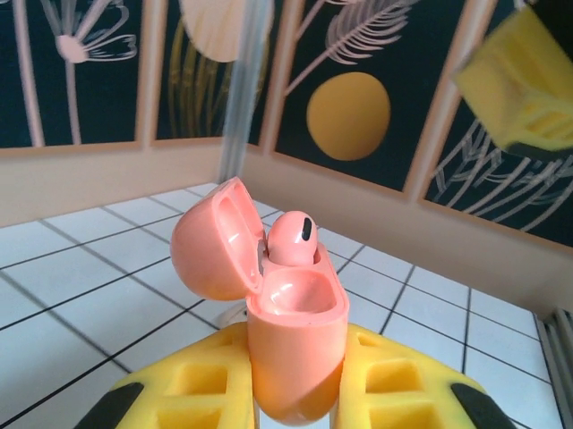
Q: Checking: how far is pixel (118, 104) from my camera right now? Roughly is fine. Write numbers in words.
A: Twenty-three inches.
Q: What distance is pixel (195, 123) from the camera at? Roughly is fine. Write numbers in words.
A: Twenty-nine inches.
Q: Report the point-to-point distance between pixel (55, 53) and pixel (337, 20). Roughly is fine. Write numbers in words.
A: Twenty inches.
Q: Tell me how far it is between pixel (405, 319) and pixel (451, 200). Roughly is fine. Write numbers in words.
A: Twelve inches.
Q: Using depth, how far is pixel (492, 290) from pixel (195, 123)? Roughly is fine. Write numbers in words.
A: Twenty-seven inches.
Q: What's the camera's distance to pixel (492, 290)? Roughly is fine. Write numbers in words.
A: Twenty-six inches.
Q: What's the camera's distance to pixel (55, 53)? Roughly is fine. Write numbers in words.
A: Nineteen inches.
